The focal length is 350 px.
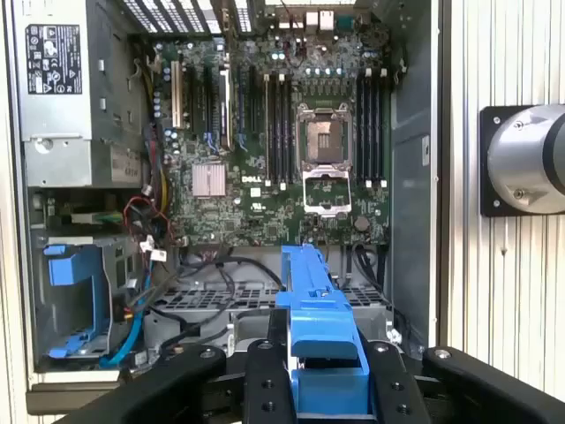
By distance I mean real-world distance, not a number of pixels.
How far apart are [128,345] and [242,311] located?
0.123 meters

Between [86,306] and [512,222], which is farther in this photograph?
[512,222]

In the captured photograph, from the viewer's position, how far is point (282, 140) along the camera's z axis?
48.3cm

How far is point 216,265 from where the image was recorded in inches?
19.62

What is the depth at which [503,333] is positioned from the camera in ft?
1.757

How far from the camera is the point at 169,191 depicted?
1.412 ft

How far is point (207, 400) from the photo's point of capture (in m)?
0.102

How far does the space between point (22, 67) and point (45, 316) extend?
250 mm

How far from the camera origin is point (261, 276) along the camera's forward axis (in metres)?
0.510

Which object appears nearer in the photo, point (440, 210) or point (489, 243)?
point (440, 210)

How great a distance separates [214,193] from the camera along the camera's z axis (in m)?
0.483

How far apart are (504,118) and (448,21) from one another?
0.786ft

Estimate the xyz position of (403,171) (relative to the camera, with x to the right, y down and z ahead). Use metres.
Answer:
(0.155, -0.058, 0.449)

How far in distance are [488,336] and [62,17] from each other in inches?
26.75

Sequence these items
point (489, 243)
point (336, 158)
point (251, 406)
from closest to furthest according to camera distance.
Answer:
point (251, 406) < point (336, 158) < point (489, 243)

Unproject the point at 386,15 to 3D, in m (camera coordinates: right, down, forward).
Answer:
(0.125, -0.241, 0.415)

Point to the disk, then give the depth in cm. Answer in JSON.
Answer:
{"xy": [320, 309], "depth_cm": 12.1}

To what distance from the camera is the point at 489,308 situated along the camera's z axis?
1.751 feet
